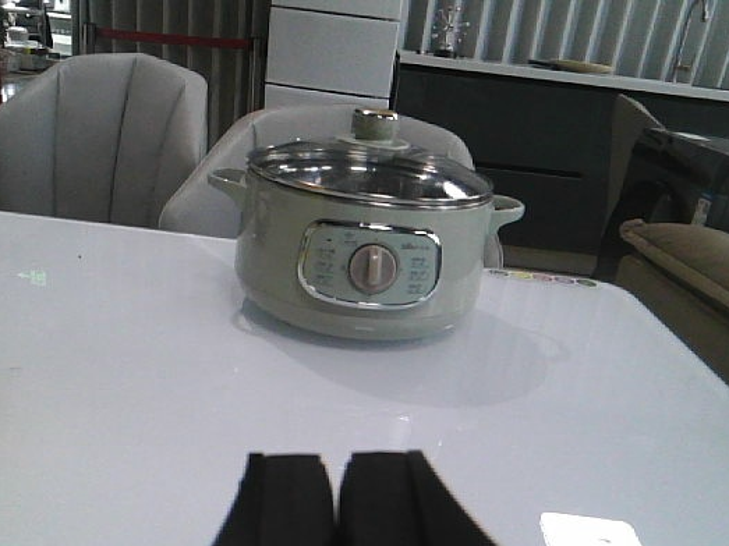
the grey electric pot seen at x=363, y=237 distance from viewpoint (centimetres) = 56.4
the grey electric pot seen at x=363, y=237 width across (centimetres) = 23.2
